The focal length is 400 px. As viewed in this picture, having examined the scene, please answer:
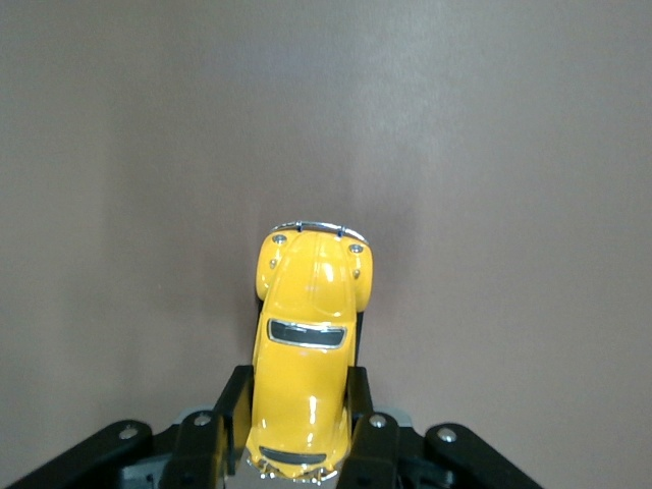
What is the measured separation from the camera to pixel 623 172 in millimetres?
176

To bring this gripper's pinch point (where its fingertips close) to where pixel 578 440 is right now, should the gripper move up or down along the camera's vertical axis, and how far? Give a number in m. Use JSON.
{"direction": "down", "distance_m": 0.031}

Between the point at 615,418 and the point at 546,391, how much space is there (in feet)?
0.116

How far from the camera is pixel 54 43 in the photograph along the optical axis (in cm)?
16.6

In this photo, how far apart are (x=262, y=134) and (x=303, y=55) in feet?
0.126

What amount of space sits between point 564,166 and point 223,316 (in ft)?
0.546

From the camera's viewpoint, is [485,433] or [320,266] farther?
[485,433]

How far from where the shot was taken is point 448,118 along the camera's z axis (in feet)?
0.567

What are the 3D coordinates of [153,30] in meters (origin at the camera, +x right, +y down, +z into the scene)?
(-0.075, -0.092, 0.167)

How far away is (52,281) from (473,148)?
0.195 metres

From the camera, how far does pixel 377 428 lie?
0.113 metres

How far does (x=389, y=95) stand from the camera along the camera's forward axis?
0.562 ft

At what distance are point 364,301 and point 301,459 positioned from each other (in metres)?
0.063

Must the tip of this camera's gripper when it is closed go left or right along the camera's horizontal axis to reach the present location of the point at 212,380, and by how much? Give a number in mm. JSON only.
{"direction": "left", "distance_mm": 41}

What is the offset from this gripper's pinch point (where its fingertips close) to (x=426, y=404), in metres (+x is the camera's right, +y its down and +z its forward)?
(0.056, 0.013, 0.016)

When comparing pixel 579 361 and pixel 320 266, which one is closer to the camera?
pixel 320 266

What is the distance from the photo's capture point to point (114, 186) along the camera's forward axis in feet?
0.559

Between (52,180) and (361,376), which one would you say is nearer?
(361,376)

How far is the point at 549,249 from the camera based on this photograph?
0.582ft

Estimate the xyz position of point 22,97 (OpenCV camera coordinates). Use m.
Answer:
(-0.131, -0.064, 0.167)

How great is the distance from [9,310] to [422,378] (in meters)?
0.186

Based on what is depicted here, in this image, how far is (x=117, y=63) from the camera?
167 mm

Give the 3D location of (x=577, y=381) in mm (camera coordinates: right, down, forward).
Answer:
(115, 63, 181)

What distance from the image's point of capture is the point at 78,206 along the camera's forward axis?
171 millimetres

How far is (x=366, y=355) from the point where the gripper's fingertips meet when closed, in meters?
0.033
